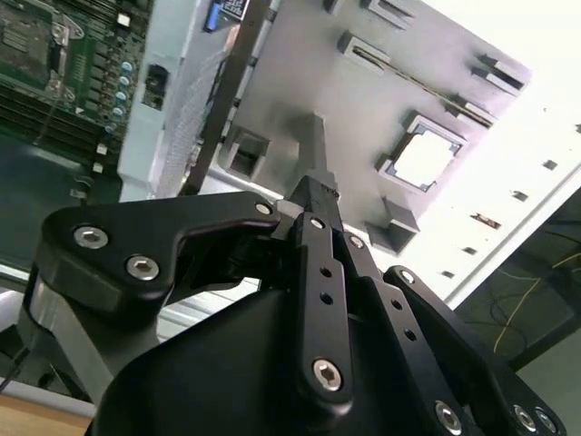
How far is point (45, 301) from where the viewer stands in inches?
2.92

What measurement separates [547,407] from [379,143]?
280mm

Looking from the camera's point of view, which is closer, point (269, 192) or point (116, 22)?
point (116, 22)

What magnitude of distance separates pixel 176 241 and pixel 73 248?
0.022 meters

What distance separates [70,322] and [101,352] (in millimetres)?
11

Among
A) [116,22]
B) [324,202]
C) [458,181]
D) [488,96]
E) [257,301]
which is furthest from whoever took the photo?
[458,181]

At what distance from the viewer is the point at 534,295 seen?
1485 mm

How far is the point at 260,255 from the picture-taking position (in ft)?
0.373

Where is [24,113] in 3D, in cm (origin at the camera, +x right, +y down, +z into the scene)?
(-24.2, -9.3, 32.5)

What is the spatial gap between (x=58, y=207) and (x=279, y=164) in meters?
0.197

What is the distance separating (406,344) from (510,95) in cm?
31.6

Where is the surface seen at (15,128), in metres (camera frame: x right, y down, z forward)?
(-0.256, -0.081, 0.333)

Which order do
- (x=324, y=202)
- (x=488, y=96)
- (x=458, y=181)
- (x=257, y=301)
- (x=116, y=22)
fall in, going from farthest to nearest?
(x=458, y=181), (x=488, y=96), (x=116, y=22), (x=324, y=202), (x=257, y=301)

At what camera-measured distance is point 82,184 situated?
1.092 feet

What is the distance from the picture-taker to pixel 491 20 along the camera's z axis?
0.288 m

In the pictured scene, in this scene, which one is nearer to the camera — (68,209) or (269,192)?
(68,209)

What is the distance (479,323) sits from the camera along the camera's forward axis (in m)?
1.579

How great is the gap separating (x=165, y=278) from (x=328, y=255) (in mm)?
48

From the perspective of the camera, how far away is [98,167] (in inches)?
13.12

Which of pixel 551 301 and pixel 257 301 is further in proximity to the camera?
pixel 551 301

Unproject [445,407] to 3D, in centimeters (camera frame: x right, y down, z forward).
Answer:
(3.0, 3.6, 6.8)

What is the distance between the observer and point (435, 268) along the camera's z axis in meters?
0.427

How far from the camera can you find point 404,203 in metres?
0.375
